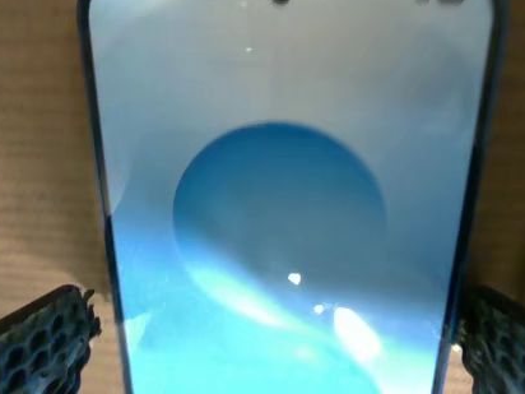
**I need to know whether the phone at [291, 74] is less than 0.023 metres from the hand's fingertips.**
No

